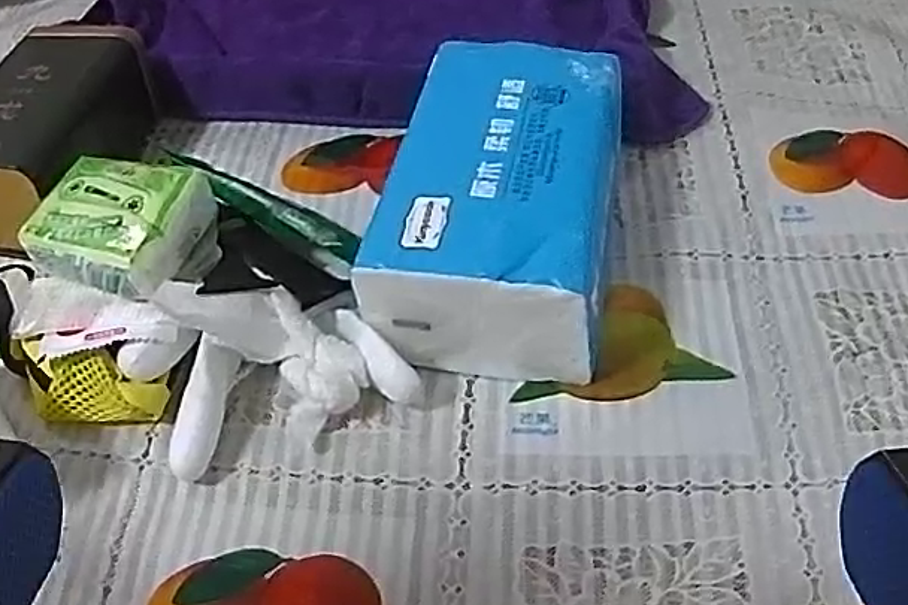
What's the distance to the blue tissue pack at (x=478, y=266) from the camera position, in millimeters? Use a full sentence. From the viewpoint of this photo, the blue tissue pack at (x=478, y=266) is 330 millimeters away.
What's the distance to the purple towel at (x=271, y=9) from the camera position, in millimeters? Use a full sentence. From the viewpoint of this photo, the purple towel at (x=271, y=9) is 588 millimeters away.
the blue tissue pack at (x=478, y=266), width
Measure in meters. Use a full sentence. From the image, the width of the blue tissue pack at (x=478, y=266) is estimated at 0.088 meters.
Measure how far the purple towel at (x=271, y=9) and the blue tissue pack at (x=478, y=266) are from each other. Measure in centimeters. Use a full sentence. distance from the purple towel at (x=271, y=9) to the blue tissue pack at (x=478, y=266) is roughly 32.2 centimeters
